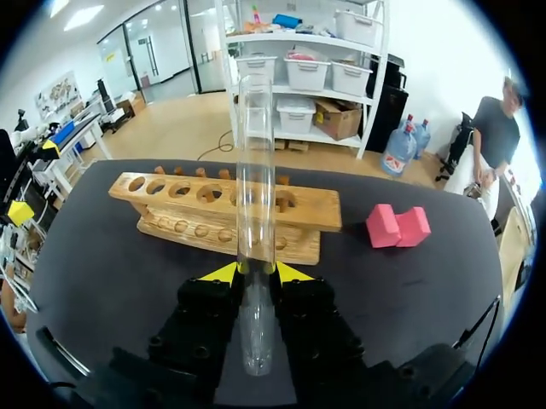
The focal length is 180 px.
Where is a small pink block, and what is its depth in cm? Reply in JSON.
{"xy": [381, 225], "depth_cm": 17.5}
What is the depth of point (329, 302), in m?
0.07
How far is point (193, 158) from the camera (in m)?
1.62
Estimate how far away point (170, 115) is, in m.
2.39
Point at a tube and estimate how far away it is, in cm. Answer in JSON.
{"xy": [254, 129], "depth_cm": 10.3}
